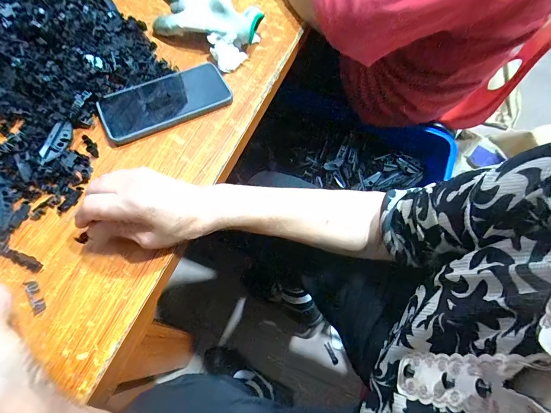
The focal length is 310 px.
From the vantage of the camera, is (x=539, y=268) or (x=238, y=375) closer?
(x=539, y=268)

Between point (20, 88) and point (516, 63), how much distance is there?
3.315 ft

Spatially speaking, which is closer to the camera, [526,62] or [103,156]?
[103,156]

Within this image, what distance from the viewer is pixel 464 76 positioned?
61.5 cm

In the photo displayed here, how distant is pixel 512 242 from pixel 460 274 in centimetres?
4.8

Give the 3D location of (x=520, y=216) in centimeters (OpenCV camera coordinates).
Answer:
(18.0, 0.7, 22.5)

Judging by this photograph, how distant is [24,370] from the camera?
0.215 m

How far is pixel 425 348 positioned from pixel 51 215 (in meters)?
0.405

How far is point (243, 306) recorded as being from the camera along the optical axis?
2.783 ft

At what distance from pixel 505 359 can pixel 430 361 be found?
2.87 inches

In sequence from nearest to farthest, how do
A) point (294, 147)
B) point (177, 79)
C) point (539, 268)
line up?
1. point (539, 268)
2. point (177, 79)
3. point (294, 147)

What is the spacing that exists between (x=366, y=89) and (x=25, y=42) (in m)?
0.586

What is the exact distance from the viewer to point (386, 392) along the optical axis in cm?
30.0

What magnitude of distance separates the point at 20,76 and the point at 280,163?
52.9 centimetres

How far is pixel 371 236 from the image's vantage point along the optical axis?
1.160ft

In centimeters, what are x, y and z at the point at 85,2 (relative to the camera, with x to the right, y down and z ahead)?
(-29.4, -31.7, 47.7)

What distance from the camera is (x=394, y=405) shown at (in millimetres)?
268

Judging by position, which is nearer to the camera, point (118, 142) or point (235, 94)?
point (118, 142)

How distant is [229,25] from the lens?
0.437 m

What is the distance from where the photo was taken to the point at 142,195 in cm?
28.4

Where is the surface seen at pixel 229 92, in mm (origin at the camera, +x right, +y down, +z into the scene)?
(-63, -156, 419)

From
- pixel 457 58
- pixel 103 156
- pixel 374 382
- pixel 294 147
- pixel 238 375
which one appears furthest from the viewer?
pixel 294 147

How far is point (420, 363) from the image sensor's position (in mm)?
268
